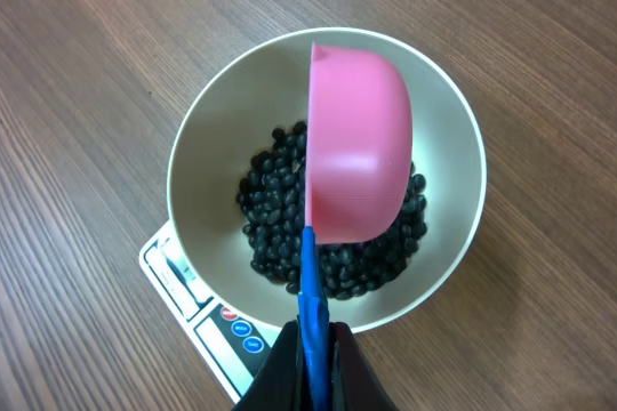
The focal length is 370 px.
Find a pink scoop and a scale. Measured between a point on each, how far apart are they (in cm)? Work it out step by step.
Pink scoop: at (359, 121), depth ≈ 12.3 cm
Scale: at (232, 341), depth ≈ 26.3 cm
Difference in the image plane ≈ 14.6 cm
Depth difference = 26.3 - 12.3 = 14.0 cm
Straight-line distance = √(difference in the image plane² + depth difference²) = √(14.6² + 14.0²) = 20.2 cm
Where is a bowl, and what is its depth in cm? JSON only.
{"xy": [251, 98], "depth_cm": 23.4}
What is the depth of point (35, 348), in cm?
31.1
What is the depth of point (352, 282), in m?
0.220
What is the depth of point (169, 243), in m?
0.288
